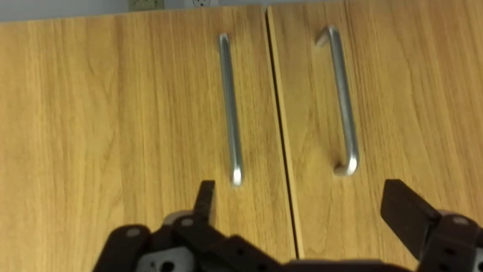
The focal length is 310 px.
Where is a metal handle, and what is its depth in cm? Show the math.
Position in the image: (234, 146)
Endpoints: (224, 33), (238, 186)
Size in pixels = sqrt((238 - 224)^2 + (186 - 33)^2) = 154 px
True size ≈ 10.5 cm
Depth = focal length * true size / size in pixels = 310 * 10.5 / 154 = 21.1 cm
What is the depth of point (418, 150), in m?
0.235
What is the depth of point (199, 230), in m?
0.110
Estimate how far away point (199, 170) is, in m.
0.225
